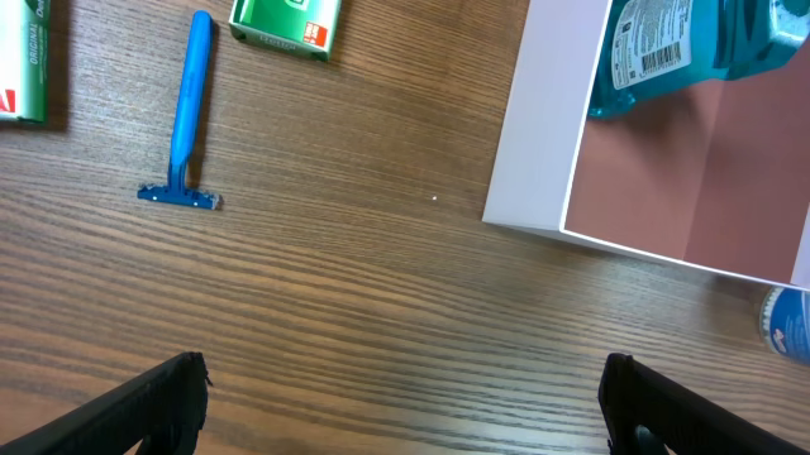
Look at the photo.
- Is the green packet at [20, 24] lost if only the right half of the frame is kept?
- yes
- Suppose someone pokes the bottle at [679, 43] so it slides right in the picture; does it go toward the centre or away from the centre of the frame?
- away from the centre
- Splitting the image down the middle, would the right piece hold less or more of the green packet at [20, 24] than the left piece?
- less
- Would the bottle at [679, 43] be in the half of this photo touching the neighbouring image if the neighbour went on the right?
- yes
